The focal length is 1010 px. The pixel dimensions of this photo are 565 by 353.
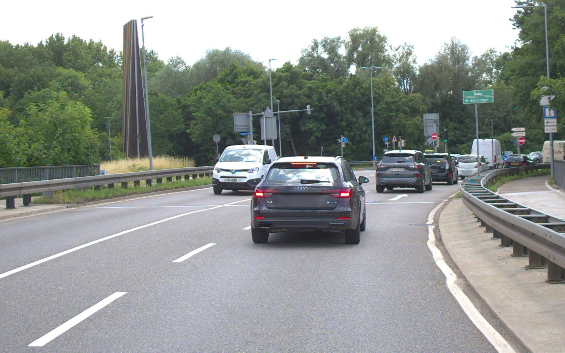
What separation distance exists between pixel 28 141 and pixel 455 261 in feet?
86.5

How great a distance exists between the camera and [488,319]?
9.19 m

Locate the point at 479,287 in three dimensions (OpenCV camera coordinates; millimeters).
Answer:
(2154, 1230, 10912)

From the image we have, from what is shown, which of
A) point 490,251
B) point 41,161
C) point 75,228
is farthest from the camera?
point 41,161

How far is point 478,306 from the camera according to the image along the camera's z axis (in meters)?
9.95

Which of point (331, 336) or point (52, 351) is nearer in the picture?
point (52, 351)

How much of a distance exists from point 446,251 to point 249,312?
20.4 ft

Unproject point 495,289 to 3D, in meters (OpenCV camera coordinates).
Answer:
(2.27, 1.23, 10.66)

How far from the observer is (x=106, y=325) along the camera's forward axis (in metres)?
8.90

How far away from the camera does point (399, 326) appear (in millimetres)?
8903

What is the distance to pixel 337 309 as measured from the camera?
986 cm

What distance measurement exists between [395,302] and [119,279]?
361cm

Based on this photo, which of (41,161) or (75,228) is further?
(41,161)

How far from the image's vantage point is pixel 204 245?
16563 millimetres

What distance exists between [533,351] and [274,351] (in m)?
1.94

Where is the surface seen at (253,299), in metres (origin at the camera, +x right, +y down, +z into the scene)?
(-0.28, 1.31, 10.44)

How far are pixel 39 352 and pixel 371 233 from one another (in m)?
12.0

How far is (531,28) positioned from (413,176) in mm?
30946

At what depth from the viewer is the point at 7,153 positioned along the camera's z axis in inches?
1440

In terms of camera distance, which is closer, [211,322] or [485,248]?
[211,322]

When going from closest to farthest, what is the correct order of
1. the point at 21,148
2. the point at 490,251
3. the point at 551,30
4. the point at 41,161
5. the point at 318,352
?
the point at 318,352 → the point at 490,251 → the point at 21,148 → the point at 41,161 → the point at 551,30

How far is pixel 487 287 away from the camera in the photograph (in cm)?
1089

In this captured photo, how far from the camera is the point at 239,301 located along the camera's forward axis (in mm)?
10399
